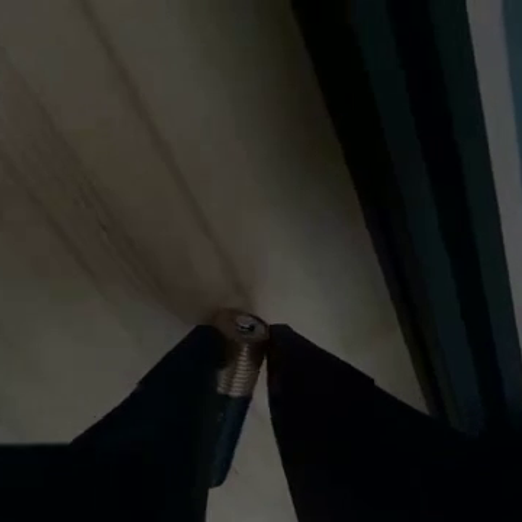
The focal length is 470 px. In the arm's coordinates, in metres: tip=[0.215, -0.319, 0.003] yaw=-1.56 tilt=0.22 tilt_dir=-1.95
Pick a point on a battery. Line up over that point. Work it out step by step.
Battery: at (232, 348)
Where the gripper would land: (229, 328)
Offset right in the picture: about 0.000 m
Offset up in the picture: about -0.004 m
Picture right, in the arm's axes = (cos(yaw), sin(yaw)) = (cos(-1.56), sin(-1.56)) = (0.011, -1.000)
Picture up, in the arm's axes = (-sin(yaw), cos(yaw)) = (1.000, 0.011)
Move = offset right * picture right + offset up * picture up = 0.000 * (0.011, -1.000) + (-0.004) * (1.000, 0.011) = (-0.004, 0.000) m
Target = tip + move = (0.215, -0.319) + (-0.004, 0.000) = (0.211, -0.319) m
Length of the move = sqrt((-0.004)^2 + 0.000^2) = 0.004 m
Already lined up (within 0.02 m)? 0.004 < 0.02, so yes
